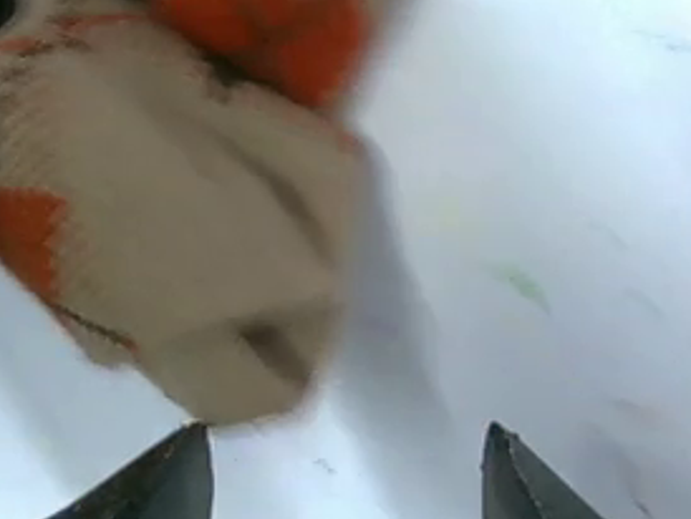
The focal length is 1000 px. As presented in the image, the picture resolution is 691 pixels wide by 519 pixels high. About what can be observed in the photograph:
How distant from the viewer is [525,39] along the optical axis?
15.8 centimetres

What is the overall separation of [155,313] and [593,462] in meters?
0.087

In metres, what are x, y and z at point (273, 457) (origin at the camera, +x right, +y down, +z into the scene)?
(-0.016, 0.043, 0.215)

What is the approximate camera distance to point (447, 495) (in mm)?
198

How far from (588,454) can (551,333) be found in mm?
25

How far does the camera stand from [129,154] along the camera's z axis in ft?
0.473

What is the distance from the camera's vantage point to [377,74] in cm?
17.2

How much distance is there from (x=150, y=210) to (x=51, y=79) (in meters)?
0.025

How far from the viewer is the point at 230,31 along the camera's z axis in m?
0.159

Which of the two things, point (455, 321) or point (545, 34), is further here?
point (455, 321)

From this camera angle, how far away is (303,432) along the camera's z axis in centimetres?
20.9

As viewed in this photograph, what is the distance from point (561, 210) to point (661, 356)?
31mm

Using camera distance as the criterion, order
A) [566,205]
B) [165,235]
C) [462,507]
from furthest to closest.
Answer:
[462,507] > [566,205] > [165,235]

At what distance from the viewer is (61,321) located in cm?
15.1

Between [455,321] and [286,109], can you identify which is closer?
[286,109]

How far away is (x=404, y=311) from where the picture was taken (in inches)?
7.34

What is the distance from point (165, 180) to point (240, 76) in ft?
0.088

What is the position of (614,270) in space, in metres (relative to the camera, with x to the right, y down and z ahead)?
(0.045, 0.002, 0.165)

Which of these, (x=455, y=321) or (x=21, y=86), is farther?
(x=455, y=321)

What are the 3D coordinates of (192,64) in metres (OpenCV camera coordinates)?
(-0.024, -0.030, 0.158)

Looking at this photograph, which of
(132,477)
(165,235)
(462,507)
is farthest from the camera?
(462,507)

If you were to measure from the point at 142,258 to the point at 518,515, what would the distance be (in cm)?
6.5

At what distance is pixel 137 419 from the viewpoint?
0.753ft
